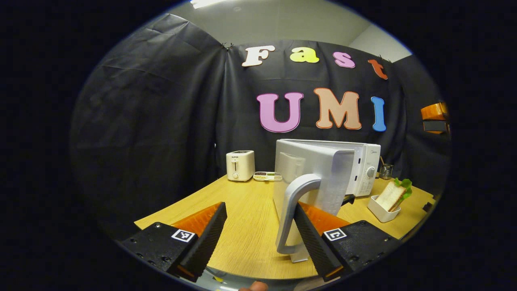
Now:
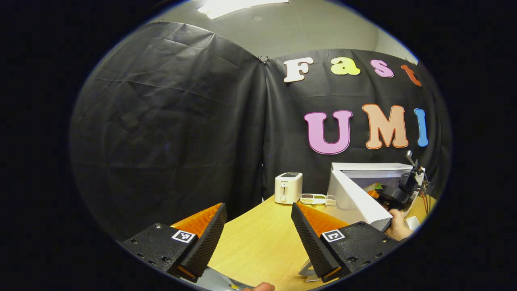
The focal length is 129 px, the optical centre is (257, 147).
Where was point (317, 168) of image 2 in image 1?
[268, 145]
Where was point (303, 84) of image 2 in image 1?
[260, 68]
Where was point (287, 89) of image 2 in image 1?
[243, 72]
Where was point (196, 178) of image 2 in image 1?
[150, 156]
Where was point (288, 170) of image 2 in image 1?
[240, 148]
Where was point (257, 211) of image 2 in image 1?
[210, 188]
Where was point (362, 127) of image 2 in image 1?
[314, 109]
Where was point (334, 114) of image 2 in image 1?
[286, 95]
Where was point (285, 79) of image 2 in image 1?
[243, 63]
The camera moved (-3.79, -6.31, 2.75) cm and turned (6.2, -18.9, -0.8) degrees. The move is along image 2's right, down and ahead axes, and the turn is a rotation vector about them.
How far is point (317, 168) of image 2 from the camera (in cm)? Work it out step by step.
Same point in image 1: (268, 145)
Lens distortion: too large to triangulate
Estimated depth ≈ 75.0 cm
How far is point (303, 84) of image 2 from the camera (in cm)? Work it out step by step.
Same point in image 1: (260, 68)
Lens distortion: too large to triangulate
Estimated depth ≈ 79.5 cm
